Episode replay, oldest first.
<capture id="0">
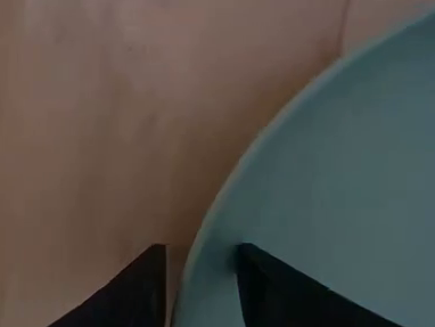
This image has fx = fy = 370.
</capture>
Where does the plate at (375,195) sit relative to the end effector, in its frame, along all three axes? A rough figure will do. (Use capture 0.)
2 inches right, 1 inch up and 0 inches forward
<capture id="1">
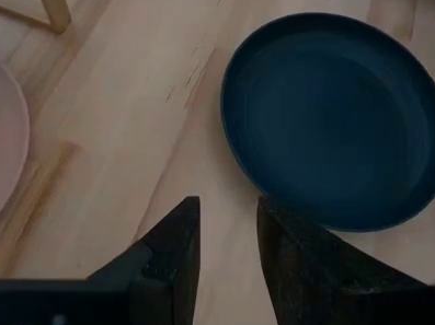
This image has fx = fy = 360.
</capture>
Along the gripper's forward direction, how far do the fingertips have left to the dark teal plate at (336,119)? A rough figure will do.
approx. 8 inches
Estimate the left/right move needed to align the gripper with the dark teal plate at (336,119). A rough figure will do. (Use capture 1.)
4 inches right
